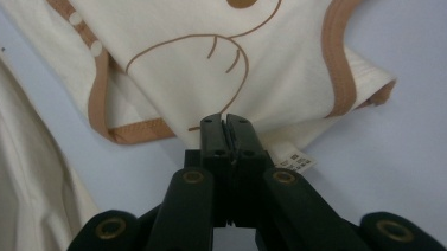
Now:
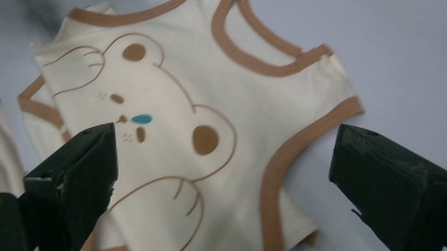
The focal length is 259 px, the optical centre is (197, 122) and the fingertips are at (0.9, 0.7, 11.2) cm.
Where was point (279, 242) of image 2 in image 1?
[353, 88]
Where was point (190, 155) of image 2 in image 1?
[224, 10]
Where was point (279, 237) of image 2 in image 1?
[352, 83]
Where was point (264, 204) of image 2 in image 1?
[329, 50]
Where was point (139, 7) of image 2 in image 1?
out of view
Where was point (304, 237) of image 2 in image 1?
[380, 87]
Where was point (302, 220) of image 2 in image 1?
[374, 70]
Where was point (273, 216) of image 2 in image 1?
[341, 62]
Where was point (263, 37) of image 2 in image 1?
out of view
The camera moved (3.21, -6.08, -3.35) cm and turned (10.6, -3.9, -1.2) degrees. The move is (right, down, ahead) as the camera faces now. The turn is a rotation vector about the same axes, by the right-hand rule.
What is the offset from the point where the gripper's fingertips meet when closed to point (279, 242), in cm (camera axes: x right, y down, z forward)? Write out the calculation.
Same point in image 1: (353, 88)
Lens distortion: small
Without the rotation = (353, 88) rotated by (-10.6, 3.9, 1.2) degrees = (377, 139)
Shift in y = 139 − 242 = -103 px
Pixels from centre = 139 − 122 = 17 px
Depth = (focal length × move down − pixels from centre × move ahead) / shift = (259 × (-6.08) − 17 × (-3.35)) / (-103) = (-1574.72 − (-56.95)) / (-103) = -1517.77 / (-103) = 14.7 cm
Right of the camera = (x − centre x) × depth / focal length = (279 − 197) × 14.7 / 259 = 4.7 cm
Down from the camera = (y − centre y) × depth / focal length = (242 − 122) × 14.7 / 259 = 6.8 cm
Offset = (right, down, depth) − fingertips = (4.7, 6.8, 14.7) − (0.9, 0.7, 11.2) = (3.8, 6.1, 3.5) cm
Between the fingers? no
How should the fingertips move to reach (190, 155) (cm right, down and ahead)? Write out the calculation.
Same point in image 1: (224, 10)
Lens distortion: small
Without the rotation = (224, 10) rotated by (-10.6, 3.9, 1.2) degrees = (242, 63)
Shift in y = 63 − 155 = -92 px
Pixels from centre = 63 − 122 = -59 px
Depth = (focal length × move down − pixels from centre × move ahead) / shift = (259 × (-6.08) − (-59) × (-3.35)) / (-92) = (-1574.72 − 197.65) / (-92) = -1772.37 / (-92) = 19.3 cm
Right of the camera = (x − centre x) × depth / focal length = (190 − 197) × 19.3 / 259 = -0.5 cm
Down from the camera = (y − centre y) × depth / focal length = (155 − 122) × 19.3 / 259 = 2.5 cm
Offset = (right, down, depth) − fingertips = (-0.5, 2.5, 19.3) − (0.9, 0.7, 11.2) = (-1.4, 1.8, 8.1) cm
Between the fingers? no
